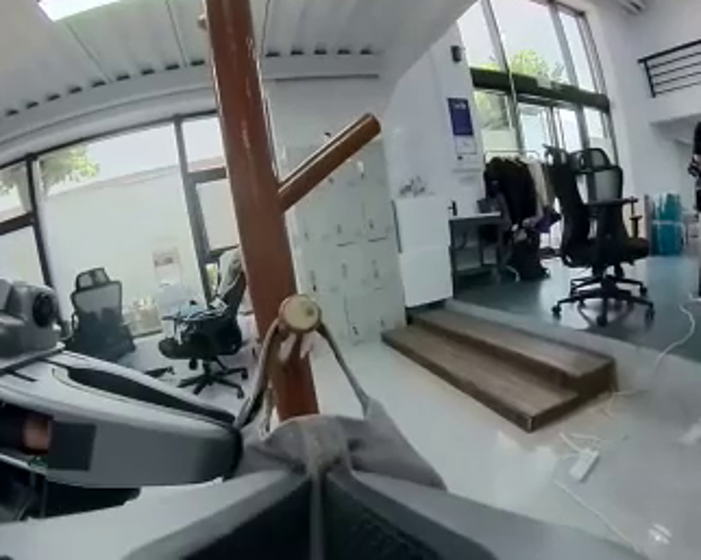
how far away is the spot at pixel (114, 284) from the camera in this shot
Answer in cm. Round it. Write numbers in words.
two hundred fifty-six centimetres
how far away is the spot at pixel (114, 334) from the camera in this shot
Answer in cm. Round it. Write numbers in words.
two hundred fifty-four centimetres
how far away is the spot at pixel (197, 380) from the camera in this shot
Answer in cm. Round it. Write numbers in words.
two hundred thirty-one centimetres
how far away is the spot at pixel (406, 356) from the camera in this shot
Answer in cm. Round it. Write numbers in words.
two hundred fifty-two centimetres
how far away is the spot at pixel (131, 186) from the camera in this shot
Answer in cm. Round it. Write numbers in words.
two hundred ninety centimetres
